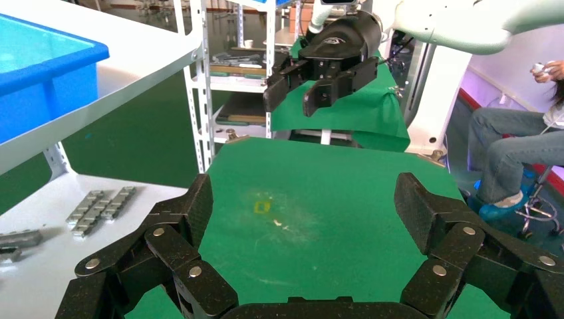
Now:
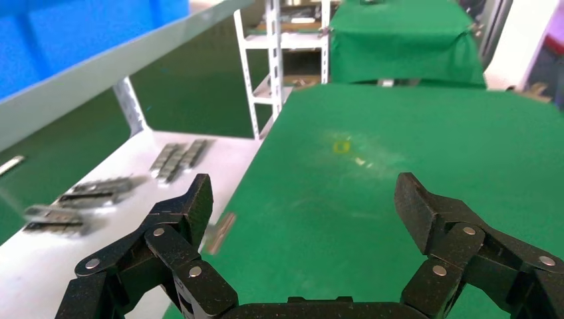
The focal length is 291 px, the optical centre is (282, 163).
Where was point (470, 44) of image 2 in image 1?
[395, 103]
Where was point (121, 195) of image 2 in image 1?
[26, 251]
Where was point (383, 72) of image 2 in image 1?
[321, 123]
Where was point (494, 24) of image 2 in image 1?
[417, 82]
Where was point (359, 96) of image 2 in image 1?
[288, 153]
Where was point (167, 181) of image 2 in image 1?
[85, 234]
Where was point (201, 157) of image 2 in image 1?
[126, 208]
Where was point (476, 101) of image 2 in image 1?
[392, 163]
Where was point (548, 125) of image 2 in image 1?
[442, 190]
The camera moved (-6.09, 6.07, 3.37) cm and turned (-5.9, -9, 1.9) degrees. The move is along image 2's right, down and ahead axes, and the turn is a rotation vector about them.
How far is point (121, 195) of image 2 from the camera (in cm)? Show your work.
In image 1: (26, 251)
Lens distortion: small
Corrected for the turn = (26, 251) rotated by (5.9, 9, -1.9) degrees = (105, 218)
Disparity in y = 218 - 195 = 23 px
Pixels from centre = 218 - 163 = 55 px
Depth = (focal length * move down - pixels from centre * move ahead) / disparity = (291 * 6.07 - 55 * 3.37) / 23 = (1766.37 - 185.35) / 23 = 1581.02 / 23 = 68.7 cm
